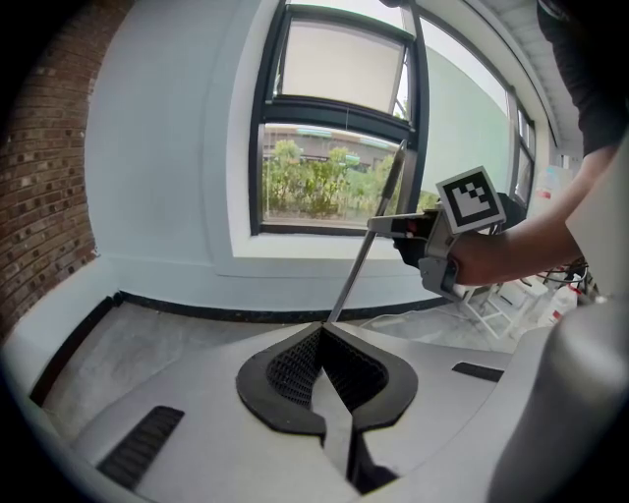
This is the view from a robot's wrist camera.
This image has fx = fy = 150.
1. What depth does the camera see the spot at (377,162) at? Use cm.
Approximately 78.5 cm
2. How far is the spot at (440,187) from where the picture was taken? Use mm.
Approximately 136 mm
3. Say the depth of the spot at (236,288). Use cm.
Approximately 59.6 cm
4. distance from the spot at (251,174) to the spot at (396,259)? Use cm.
Approximately 80.3 cm
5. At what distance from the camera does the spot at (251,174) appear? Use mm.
Approximately 638 mm
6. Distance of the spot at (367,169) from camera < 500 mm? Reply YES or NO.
NO
